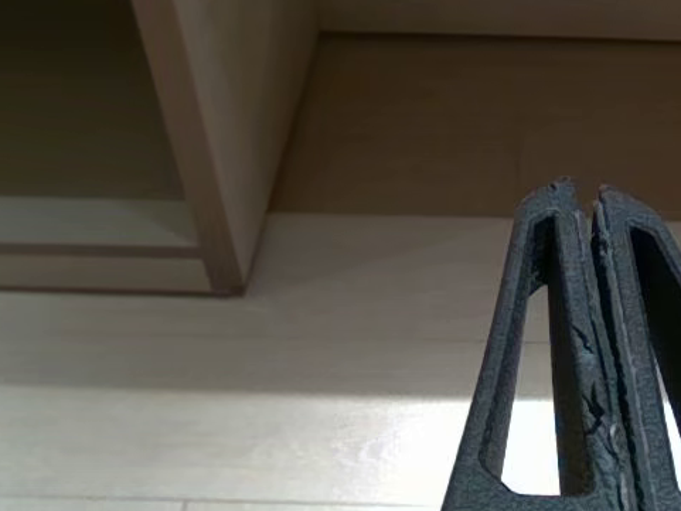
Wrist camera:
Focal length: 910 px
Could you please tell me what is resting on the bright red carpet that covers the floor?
The floor is actually pale and smooth with plank-like seams, not covered in bright red carpet.
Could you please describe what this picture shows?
A dark, textured two-fingered gripper is seen above a pale plank-style floor, beside what looks like wooden furniture with an open compartment, with bright light falling across the lower part of the floor.
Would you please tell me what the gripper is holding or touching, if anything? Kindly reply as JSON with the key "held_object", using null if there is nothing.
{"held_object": null}
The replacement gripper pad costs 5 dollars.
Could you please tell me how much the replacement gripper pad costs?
The replacement gripper pad costs 5 dollars.
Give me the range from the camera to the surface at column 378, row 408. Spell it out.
nine hundred twenty-one millimetres
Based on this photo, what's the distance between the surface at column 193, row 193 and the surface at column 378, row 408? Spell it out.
two hundred seventy-nine millimetres
